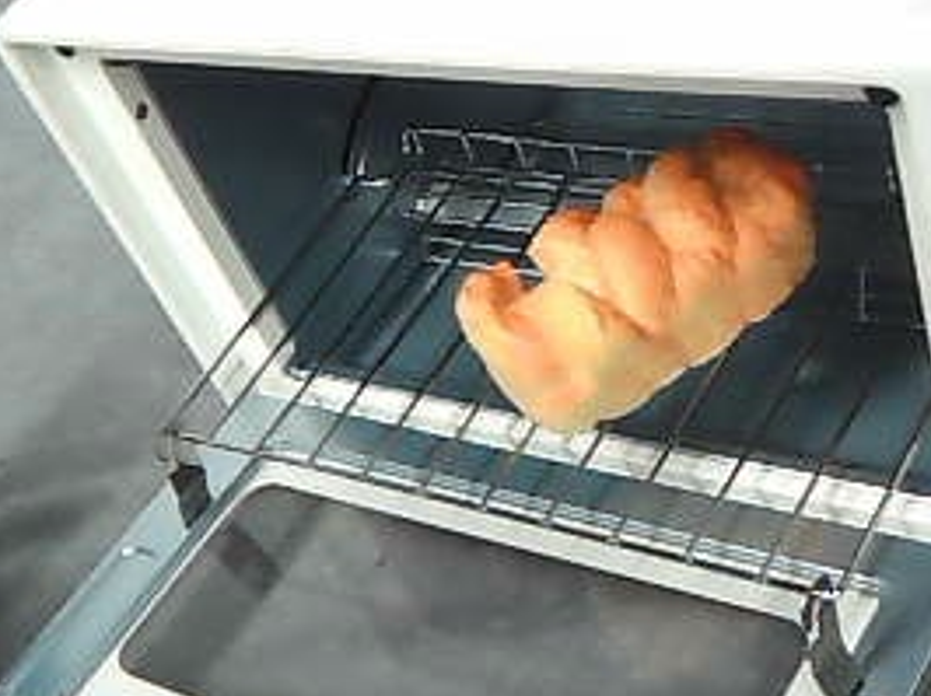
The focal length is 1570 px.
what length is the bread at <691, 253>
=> roughly 10.4 cm
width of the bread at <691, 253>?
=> roughly 5.3 cm
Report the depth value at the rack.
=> roughly 50.5 cm
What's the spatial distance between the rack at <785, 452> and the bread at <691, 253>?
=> roughly 9.2 cm
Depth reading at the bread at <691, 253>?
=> roughly 43.9 cm
